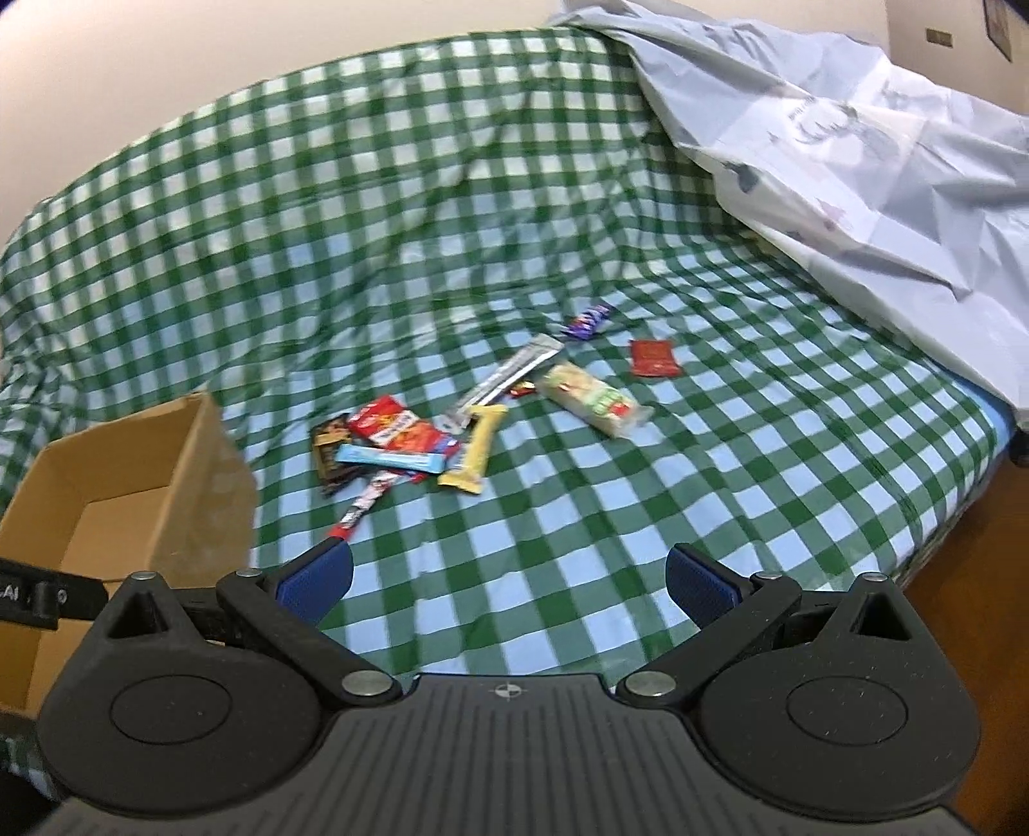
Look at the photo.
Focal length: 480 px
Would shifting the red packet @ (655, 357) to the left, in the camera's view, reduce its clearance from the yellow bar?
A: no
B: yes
B
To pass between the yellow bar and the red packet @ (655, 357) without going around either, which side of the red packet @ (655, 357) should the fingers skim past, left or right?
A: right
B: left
B
